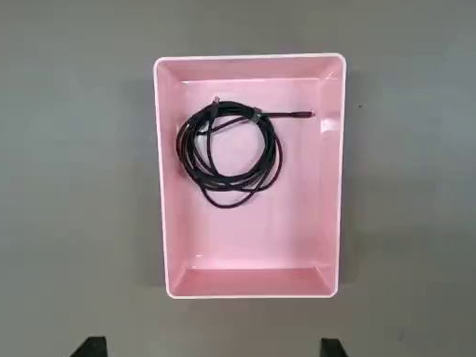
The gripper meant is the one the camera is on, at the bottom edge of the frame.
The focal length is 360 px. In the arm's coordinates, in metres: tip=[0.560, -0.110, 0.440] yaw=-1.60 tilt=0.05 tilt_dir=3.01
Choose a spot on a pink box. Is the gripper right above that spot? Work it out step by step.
Pink box: at (272, 247)
Spot straight below the gripper: (235, 209)
Error right in the picture ~ 0.059 m
Error up in the picture ~ -0.063 m
Picture right, in the arm's axes = (cos(yaw), sin(yaw)) = (cos(-1.60), sin(-1.60)) = (-0.029, -1.000)
Picture up, in the arm's axes = (-sin(yaw), cos(yaw)) = (1.000, -0.029)
Move = error right * picture right + error up * picture up = 0.059 * (-0.029, -1.000) + (-0.063) * (1.000, -0.029) = (-0.065, -0.057) m
Goal = tip + move = (0.560, -0.110) + (-0.065, -0.057) = (0.495, -0.167) m
Distance to move = sqrt((-0.065)**2 + (-0.057)**2) = 0.086 m
Lined up (within 0.02 m)? 0.086 >= 0.02, so no
